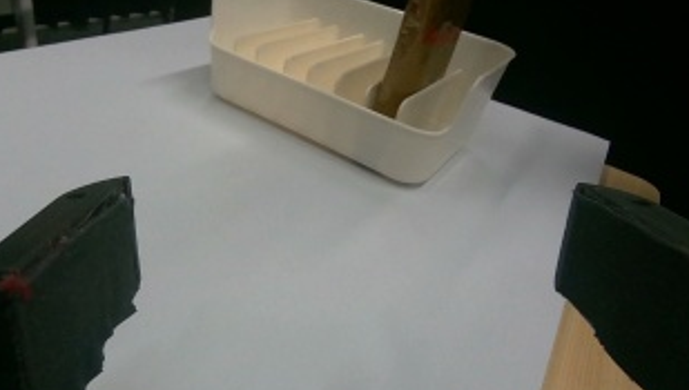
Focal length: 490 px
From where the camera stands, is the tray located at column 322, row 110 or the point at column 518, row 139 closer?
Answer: The tray located at column 322, row 110
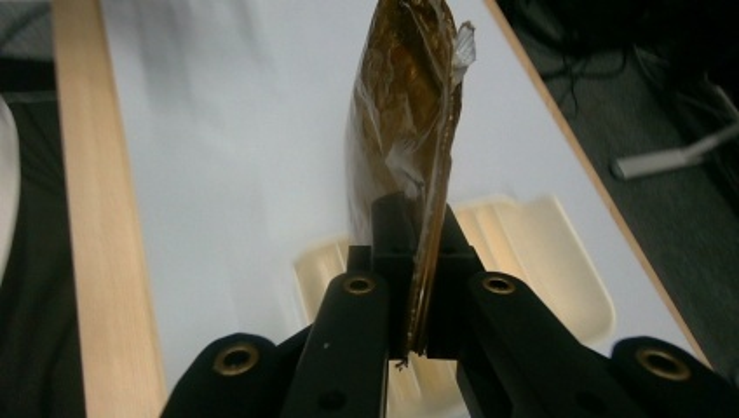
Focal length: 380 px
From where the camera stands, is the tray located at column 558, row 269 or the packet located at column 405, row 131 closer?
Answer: The packet
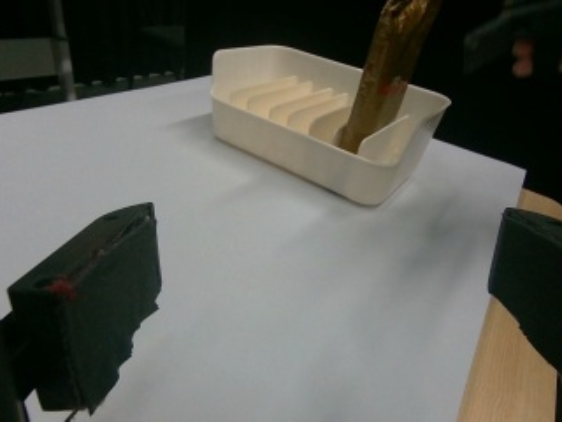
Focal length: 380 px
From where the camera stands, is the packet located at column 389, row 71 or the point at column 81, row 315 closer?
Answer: The point at column 81, row 315
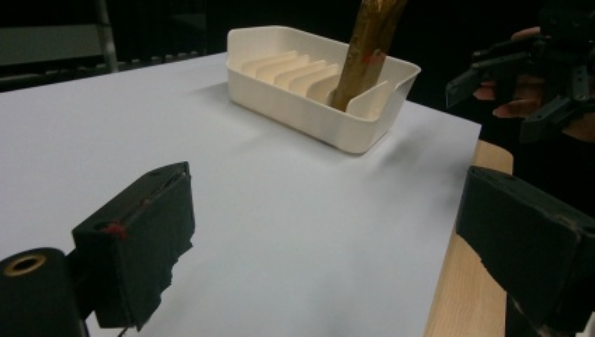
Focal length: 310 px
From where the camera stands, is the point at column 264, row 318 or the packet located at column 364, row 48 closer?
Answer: The point at column 264, row 318
